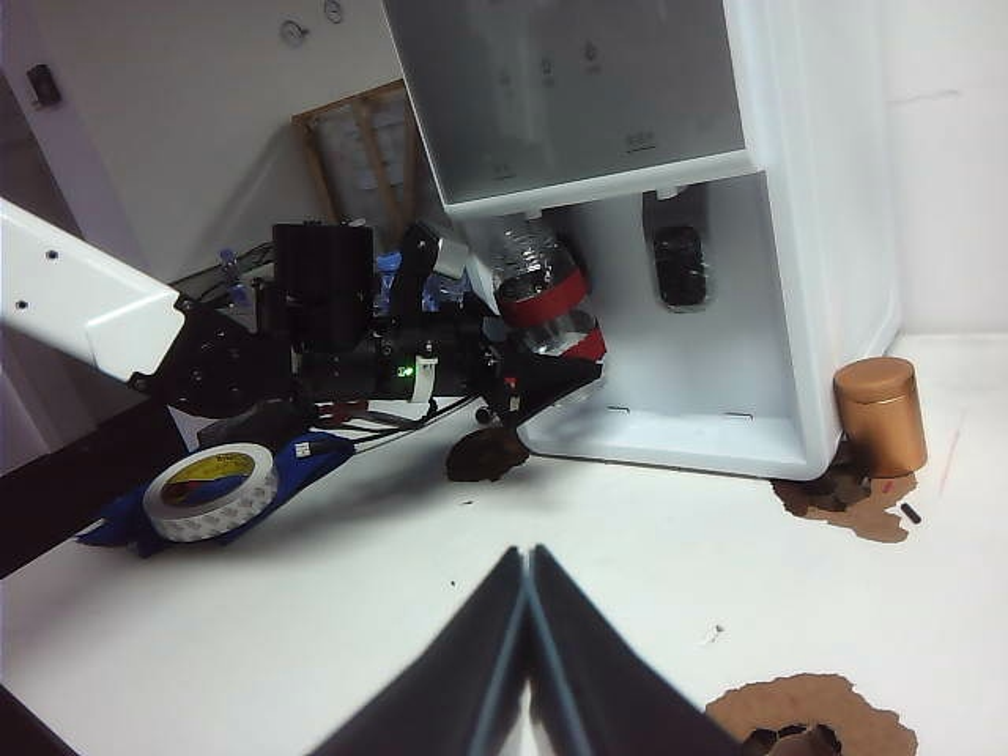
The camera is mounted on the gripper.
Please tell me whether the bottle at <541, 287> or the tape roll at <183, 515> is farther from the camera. the tape roll
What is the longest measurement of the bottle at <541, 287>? 4.1 inches
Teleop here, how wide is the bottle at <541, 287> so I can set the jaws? 2.5 inches
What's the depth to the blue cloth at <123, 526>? 27.9 inches
